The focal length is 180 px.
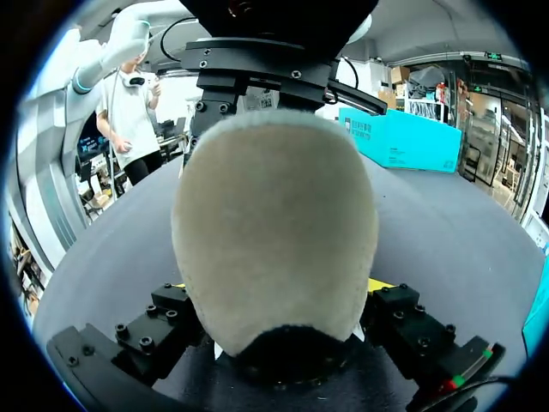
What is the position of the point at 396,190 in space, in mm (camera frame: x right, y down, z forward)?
(186, -34, 263)

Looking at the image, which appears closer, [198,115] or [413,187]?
[198,115]

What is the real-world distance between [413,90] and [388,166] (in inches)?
149.63

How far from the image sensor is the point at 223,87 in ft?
0.238

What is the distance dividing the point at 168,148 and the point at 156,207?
66.66 inches

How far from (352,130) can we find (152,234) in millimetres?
589

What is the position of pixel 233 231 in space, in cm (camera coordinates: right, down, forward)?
(-1.4, 0.5, 4.7)

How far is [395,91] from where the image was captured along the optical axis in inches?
127.11

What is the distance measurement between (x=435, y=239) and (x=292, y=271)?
20.3 cm

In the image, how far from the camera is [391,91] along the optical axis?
3.437 m

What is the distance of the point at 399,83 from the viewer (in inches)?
117.38

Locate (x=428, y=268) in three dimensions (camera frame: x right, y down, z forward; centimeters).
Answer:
(13.5, 5.4, 12.6)

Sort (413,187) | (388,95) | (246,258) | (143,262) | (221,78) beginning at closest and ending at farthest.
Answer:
(246,258), (221,78), (143,262), (413,187), (388,95)

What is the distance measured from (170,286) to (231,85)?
0.105 m

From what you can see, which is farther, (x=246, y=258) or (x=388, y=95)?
(x=388, y=95)

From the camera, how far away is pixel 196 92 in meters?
1.397

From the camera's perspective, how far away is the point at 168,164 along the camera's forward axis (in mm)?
525

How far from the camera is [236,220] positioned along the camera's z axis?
0.151 ft

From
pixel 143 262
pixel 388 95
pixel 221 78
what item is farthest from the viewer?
pixel 388 95

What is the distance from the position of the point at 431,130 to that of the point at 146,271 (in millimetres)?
593

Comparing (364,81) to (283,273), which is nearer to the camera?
(283,273)

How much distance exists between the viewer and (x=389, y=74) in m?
3.160

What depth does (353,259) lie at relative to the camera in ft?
0.171
